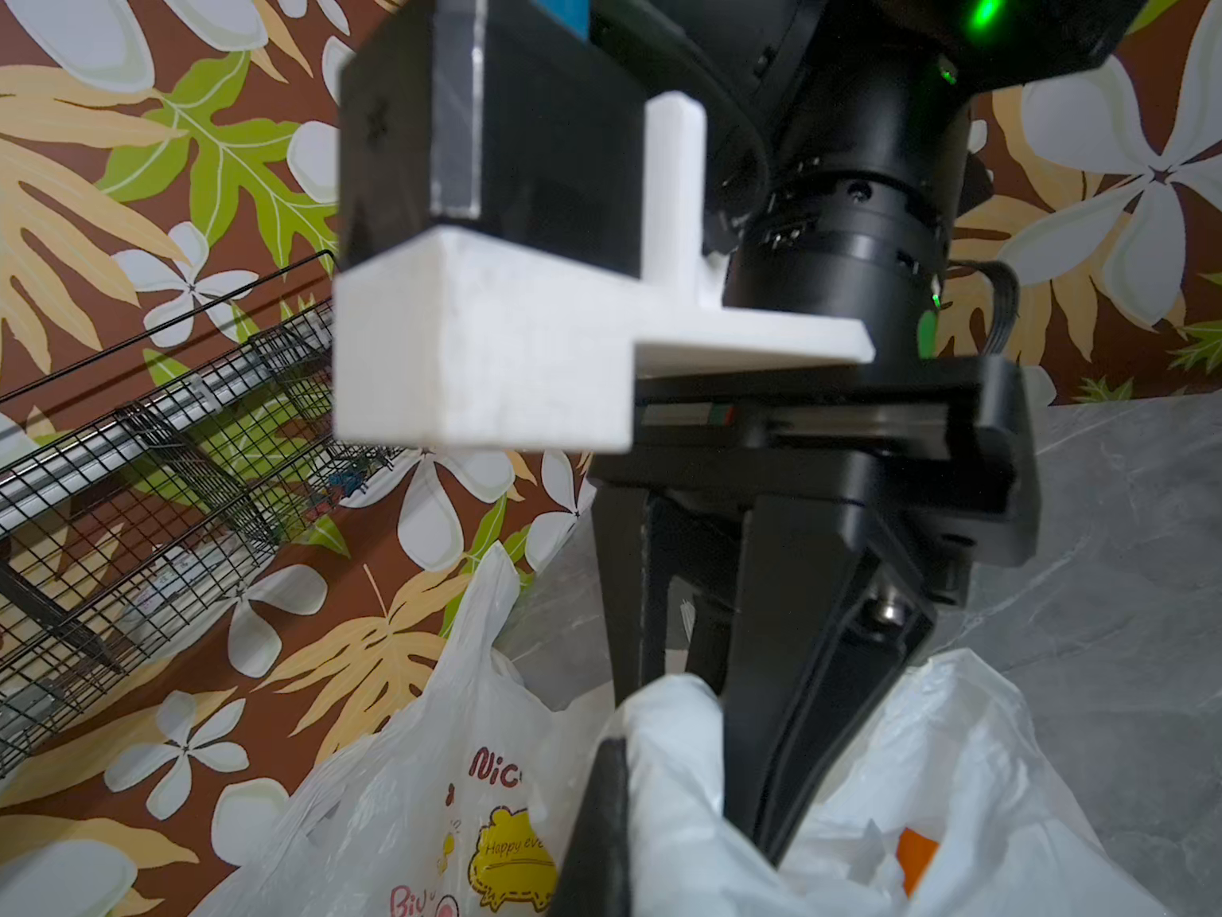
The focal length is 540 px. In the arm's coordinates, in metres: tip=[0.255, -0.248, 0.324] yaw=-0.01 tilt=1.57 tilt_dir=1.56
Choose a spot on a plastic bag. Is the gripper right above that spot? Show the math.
Plastic bag: pixel (402, 860)
Going straight down, the gripper lands at: (624, 774)
Error right in the image ~ -0.255 m
Error up in the image ~ 0.150 m, after correcting for the viewing angle (in raw pixels, the point is below the landing spot)
Image right, in the arm's axes = (cos(yaw), sin(yaw)) = (cos(-0.01), sin(-0.01)) = (1.000, -0.010)
Image up, in the arm's axes = (-sin(yaw), cos(yaw)) = (0.010, 1.000)
Move = error right * image right + error up * image up = -0.255 * (1.000, -0.010) + 0.150 * (0.010, 1.000) = (-0.254, 0.153) m
New position = tip + move = (0.255, -0.248) + (-0.254, 0.153) = (0.001, -0.095) m
Length of the move = sqrt((-0.254)**2 + 0.153**2) = 0.297 m
Lined up (within 0.02 m)? 0.297 >= 0.02, so no
